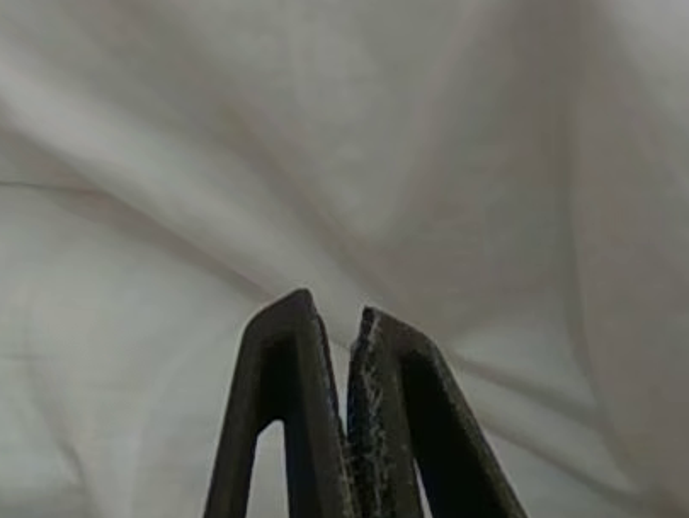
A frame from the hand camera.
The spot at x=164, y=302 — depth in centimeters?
28.4

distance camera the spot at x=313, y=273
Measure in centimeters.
27.2

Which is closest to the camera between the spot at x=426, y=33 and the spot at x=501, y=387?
spot at x=426, y=33

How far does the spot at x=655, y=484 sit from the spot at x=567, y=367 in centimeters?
3.3

